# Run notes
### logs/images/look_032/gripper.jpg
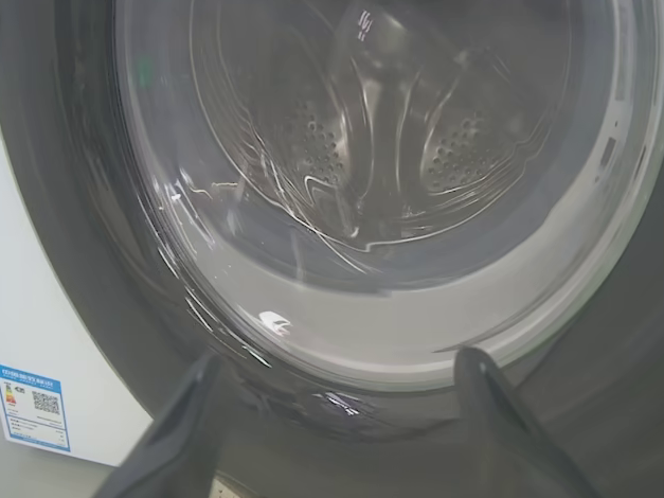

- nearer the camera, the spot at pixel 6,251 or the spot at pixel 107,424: The spot at pixel 6,251
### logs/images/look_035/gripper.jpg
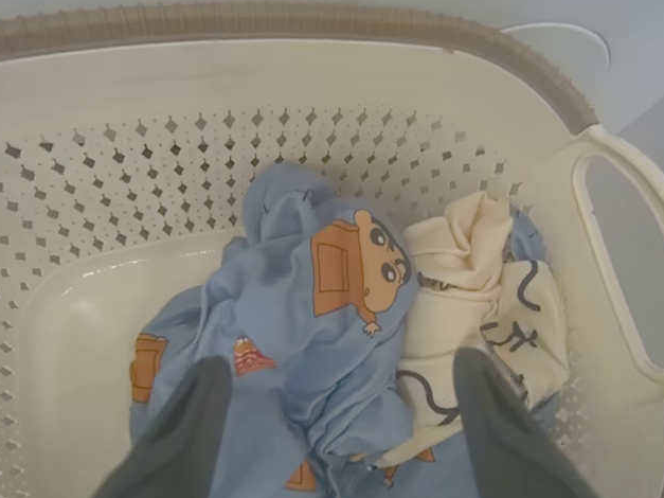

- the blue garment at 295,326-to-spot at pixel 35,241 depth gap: 47 mm
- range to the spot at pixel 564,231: 231 mm
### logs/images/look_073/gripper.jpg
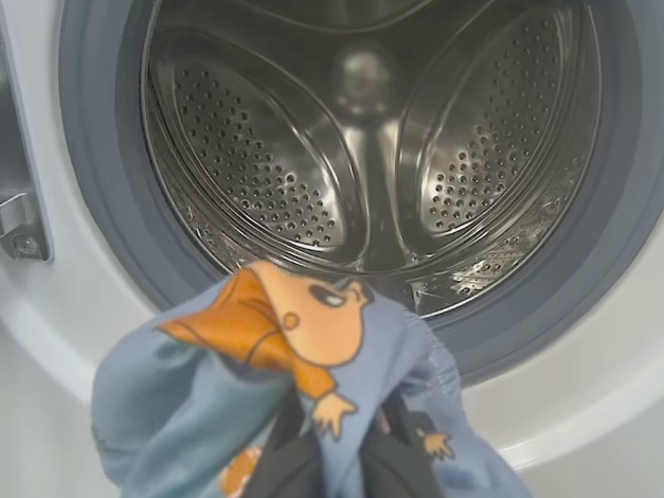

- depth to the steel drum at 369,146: 628 mm
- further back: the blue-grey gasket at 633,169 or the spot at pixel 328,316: The blue-grey gasket at 633,169
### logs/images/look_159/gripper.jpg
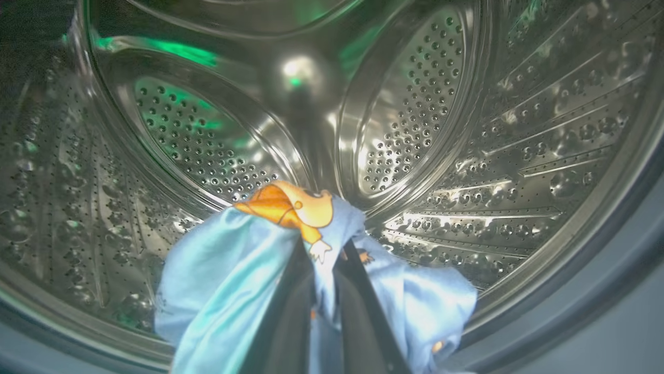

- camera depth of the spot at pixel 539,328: 139 mm
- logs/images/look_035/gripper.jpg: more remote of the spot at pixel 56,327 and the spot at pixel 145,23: The spot at pixel 56,327
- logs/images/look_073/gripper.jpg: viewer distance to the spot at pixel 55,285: 322 mm
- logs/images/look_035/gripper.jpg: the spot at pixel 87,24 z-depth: 198 mm
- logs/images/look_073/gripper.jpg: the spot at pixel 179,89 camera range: 629 mm
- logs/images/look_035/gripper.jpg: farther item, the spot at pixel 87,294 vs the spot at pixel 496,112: The spot at pixel 87,294
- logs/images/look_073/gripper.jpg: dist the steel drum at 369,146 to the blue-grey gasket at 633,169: 372 mm
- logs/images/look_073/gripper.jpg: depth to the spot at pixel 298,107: 622 mm
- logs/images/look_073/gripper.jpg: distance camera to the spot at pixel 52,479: 365 mm
